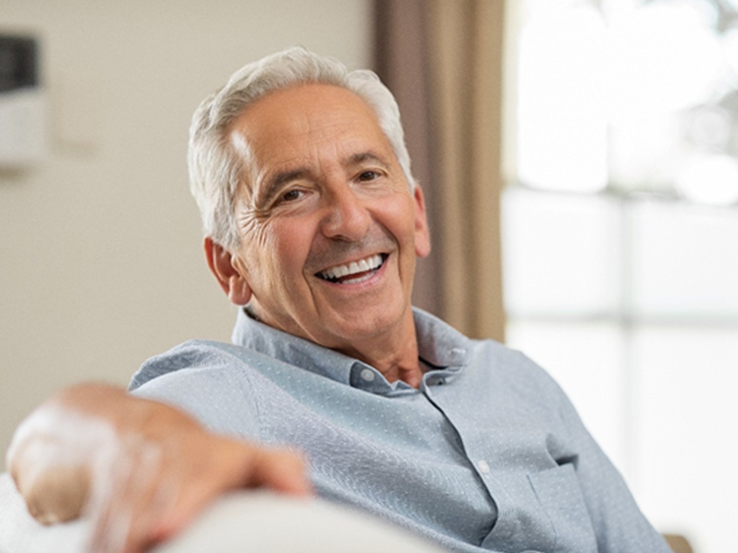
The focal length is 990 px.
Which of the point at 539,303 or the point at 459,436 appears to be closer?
the point at 459,436

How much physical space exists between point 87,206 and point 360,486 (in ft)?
5.91

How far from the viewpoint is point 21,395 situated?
2.79 m

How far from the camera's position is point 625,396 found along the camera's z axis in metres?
3.96

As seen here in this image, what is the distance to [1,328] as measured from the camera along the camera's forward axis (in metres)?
2.77

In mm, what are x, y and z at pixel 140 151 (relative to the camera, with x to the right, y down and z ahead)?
(-686, -377, 2981)

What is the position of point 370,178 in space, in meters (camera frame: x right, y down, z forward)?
(0.00, -0.17, 1.66)

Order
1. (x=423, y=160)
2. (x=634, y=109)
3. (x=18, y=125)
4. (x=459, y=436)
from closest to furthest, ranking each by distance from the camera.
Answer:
(x=459, y=436) < (x=18, y=125) < (x=423, y=160) < (x=634, y=109)

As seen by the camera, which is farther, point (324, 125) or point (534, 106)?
point (534, 106)

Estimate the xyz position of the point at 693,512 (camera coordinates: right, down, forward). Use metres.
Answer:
(1.33, 0.97, 4.06)

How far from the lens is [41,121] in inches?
110

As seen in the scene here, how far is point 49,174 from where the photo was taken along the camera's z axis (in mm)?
2844

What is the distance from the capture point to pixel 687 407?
4058 millimetres

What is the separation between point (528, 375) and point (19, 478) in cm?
118

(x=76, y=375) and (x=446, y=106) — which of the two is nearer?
(x=76, y=375)

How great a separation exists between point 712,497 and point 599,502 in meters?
2.64

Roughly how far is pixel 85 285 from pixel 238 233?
4.53ft

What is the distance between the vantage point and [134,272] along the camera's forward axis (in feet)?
9.74

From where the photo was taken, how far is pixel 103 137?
2921 mm

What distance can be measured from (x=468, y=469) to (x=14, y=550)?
72 cm

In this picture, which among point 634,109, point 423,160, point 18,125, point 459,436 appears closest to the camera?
point 459,436

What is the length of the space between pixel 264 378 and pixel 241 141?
0.47 m

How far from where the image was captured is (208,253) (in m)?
1.76
